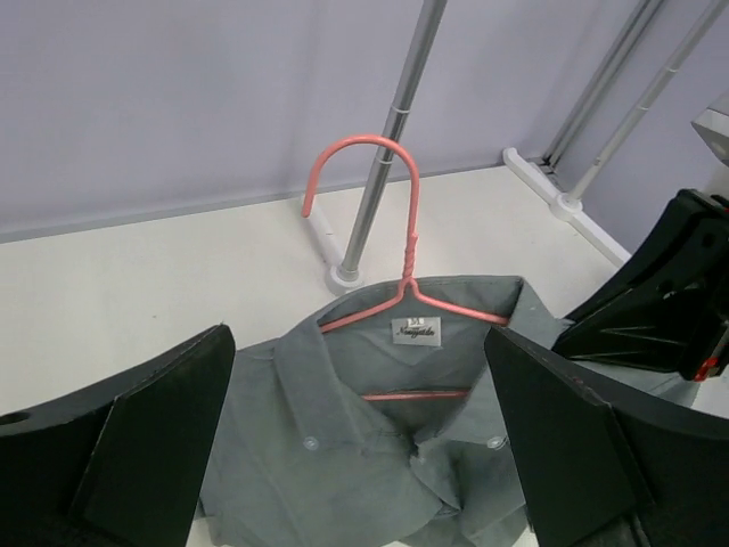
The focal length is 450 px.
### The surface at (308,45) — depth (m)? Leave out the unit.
0.618

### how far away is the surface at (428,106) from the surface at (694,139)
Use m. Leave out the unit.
0.477

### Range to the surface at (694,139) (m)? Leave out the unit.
0.784

